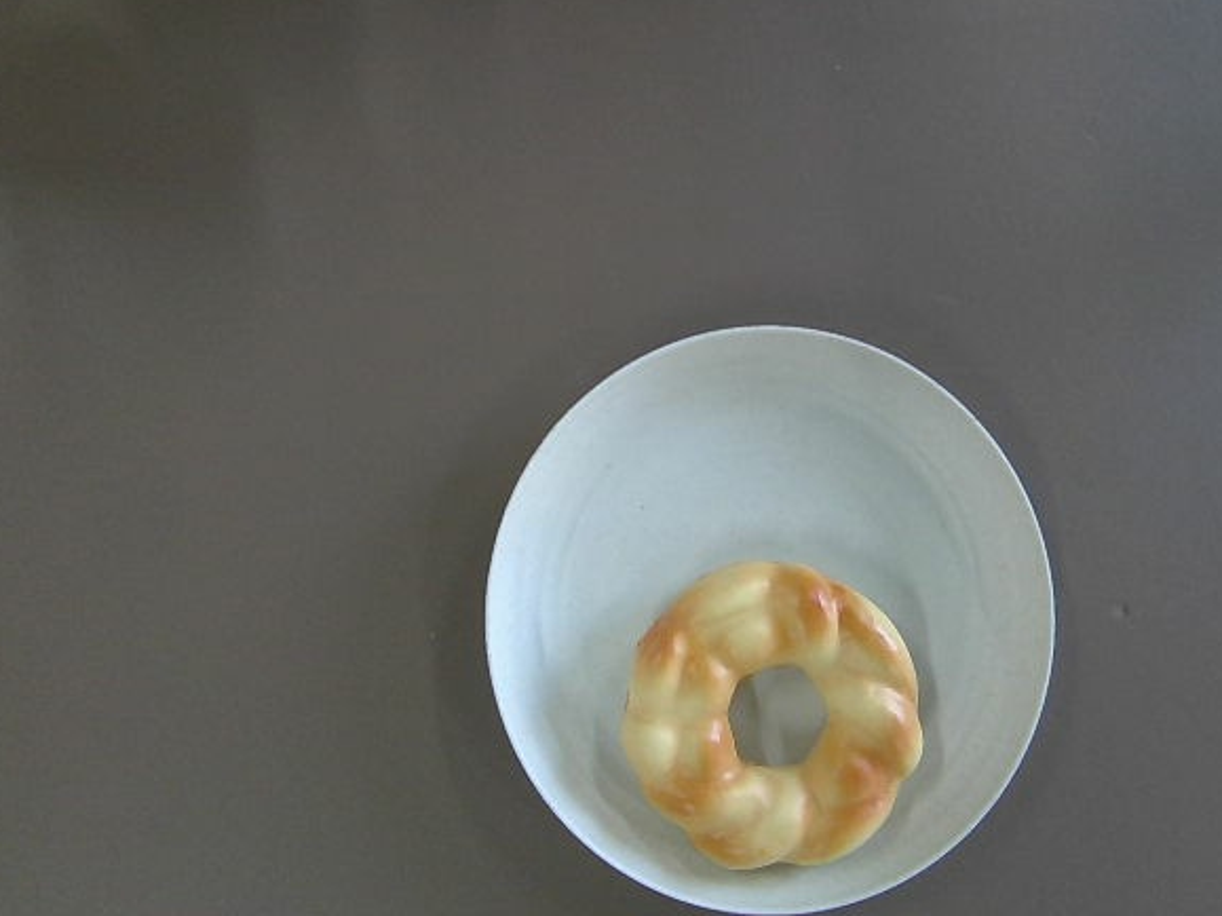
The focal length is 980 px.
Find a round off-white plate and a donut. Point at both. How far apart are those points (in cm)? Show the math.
Round off-white plate: pixel (724, 450), depth ≈ 37.1 cm
Donut: pixel (771, 718), depth ≈ 35.7 cm
Gap in the image plane ≈ 9.8 cm
Depth gap = 37.1 - 35.7 = 1.4 cm
Total distance = √(gap in the image plane² + depth gap²) = √(9.8² + 1.4²) = 9.9 cm
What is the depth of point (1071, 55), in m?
0.404
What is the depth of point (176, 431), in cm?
35.8
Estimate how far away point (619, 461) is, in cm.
36.7
